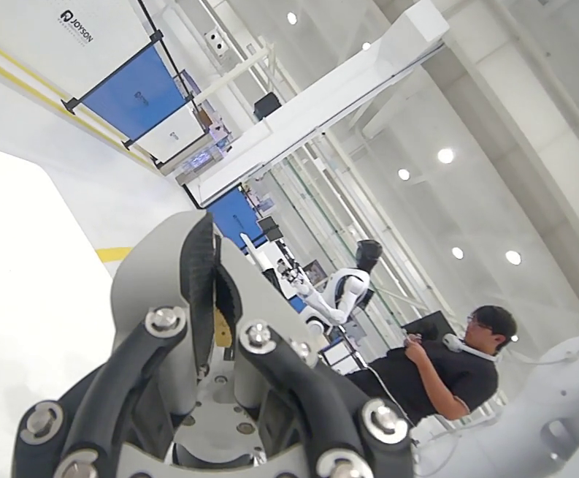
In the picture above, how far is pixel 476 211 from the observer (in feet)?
24.389

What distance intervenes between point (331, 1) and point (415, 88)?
7.507ft

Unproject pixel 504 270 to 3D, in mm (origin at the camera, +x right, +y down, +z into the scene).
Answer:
(4199, 630, 7547)

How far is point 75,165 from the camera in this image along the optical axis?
244.4cm

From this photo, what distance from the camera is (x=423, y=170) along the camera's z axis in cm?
750.2

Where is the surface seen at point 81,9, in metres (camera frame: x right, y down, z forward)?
(-1.523, -1.723, 2.337)

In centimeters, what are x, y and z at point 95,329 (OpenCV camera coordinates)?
(-30.5, 14.5, 50.7)

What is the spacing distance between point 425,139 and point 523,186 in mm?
1876

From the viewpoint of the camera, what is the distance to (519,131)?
6078 millimetres

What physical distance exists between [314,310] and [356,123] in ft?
20.163

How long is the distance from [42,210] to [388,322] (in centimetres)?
760.0

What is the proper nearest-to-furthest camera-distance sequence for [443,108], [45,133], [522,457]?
[522,457], [45,133], [443,108]

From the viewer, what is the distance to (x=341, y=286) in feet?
8.887

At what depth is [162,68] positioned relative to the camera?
3557 millimetres

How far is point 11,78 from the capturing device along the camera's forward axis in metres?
2.184

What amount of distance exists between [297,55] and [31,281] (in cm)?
783.1

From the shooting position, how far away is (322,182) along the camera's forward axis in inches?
304.92

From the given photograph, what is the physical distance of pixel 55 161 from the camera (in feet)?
7.056

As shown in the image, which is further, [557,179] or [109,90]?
[557,179]

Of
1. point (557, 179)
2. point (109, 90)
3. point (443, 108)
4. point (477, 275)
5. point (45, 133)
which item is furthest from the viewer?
point (477, 275)

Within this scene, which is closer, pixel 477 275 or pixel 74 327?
pixel 74 327

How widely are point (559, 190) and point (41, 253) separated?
7281mm

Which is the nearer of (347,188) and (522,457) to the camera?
(522,457)
